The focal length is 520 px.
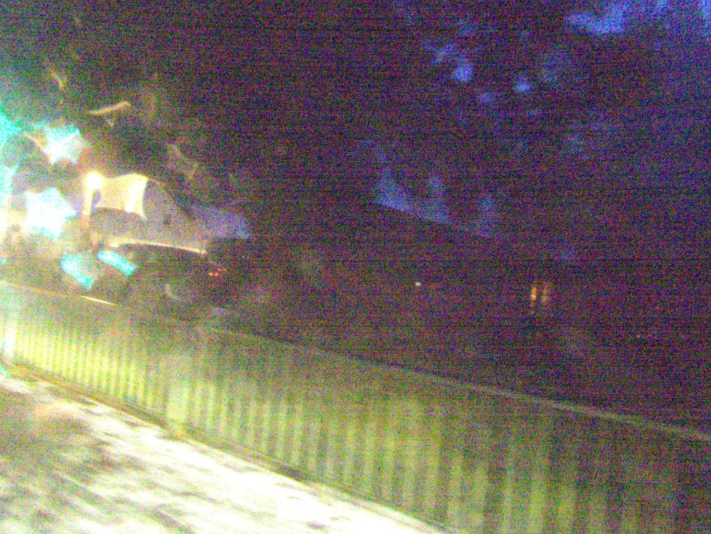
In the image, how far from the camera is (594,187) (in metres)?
4.65

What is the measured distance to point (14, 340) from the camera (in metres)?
6.23

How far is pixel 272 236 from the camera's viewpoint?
26.1 feet

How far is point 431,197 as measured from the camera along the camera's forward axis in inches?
272

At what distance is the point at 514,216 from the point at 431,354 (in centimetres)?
225

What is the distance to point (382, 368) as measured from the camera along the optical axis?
615cm

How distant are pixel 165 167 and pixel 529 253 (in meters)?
9.83

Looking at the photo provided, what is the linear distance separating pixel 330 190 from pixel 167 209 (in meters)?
41.3

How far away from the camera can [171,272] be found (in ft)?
29.8

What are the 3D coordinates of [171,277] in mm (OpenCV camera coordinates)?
(-3210, 202, 9343)

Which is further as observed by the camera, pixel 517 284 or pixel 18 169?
pixel 517 284

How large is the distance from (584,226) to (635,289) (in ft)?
15.6

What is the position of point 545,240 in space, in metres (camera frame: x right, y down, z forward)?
(2.20, -0.30, 5.82)

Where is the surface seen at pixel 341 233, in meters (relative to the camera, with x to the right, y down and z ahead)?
(-0.23, -0.58, 9.31)

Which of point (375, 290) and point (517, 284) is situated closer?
point (375, 290)

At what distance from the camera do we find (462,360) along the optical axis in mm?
8343

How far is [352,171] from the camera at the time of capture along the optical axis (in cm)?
969

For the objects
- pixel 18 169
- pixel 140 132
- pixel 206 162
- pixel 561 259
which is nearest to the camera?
pixel 140 132

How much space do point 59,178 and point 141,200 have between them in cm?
4125

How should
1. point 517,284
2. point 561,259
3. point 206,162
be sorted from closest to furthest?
1. point 517,284
2. point 206,162
3. point 561,259

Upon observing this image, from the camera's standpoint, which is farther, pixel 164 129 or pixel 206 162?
pixel 206 162

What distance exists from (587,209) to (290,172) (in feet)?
18.4

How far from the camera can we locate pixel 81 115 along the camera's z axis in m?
6.05
